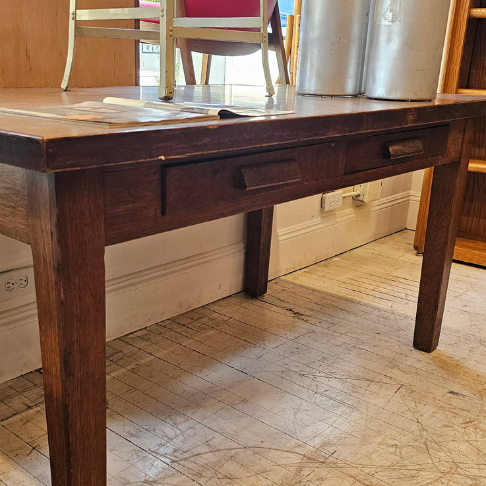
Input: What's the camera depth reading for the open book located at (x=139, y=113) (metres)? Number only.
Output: 1.67
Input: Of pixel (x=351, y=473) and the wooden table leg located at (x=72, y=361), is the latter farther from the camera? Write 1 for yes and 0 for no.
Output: 0
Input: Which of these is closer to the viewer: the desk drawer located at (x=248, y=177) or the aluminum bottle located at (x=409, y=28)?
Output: desk drawer
